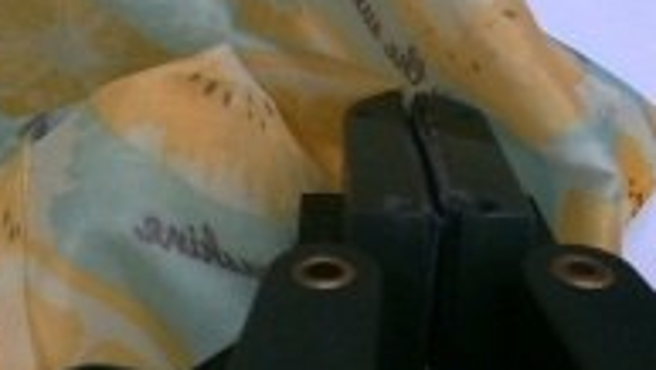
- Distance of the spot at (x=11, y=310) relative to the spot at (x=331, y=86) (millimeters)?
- About 55 mm apart.
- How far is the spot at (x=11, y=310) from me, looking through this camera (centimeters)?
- The spot at (x=11, y=310) sits about 9.6 cm away.
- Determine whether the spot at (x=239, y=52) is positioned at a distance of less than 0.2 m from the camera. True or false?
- True.
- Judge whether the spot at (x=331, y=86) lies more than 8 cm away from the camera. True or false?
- True.
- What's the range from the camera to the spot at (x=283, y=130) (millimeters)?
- About 110 mm from the camera.
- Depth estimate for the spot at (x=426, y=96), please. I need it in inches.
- It's roughly 4.1 in from the lens.
